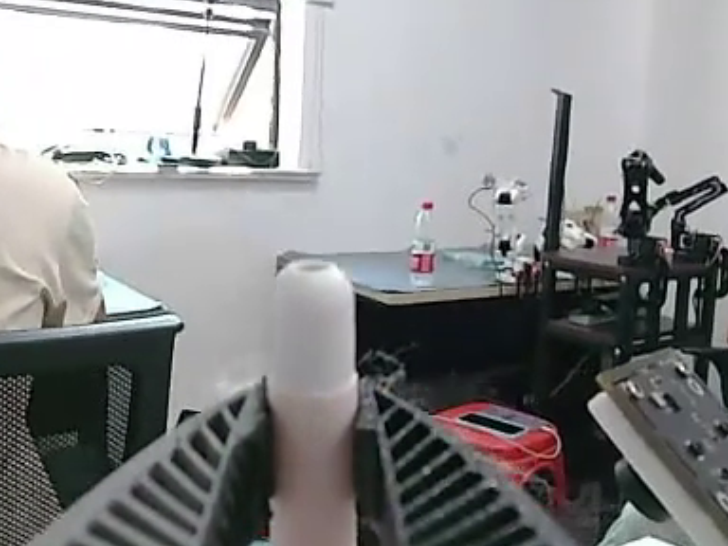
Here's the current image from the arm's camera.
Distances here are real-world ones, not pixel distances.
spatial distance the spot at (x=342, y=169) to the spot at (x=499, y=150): 62cm.
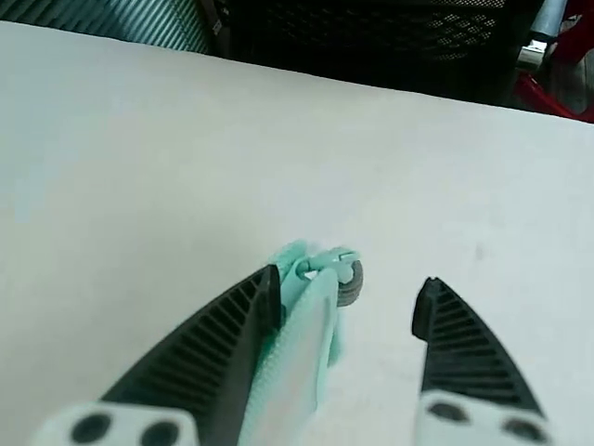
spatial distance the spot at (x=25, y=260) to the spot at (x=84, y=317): 7cm.
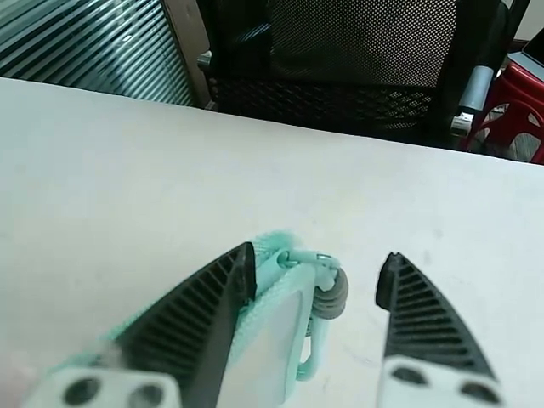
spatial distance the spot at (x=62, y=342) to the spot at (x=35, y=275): 6cm.
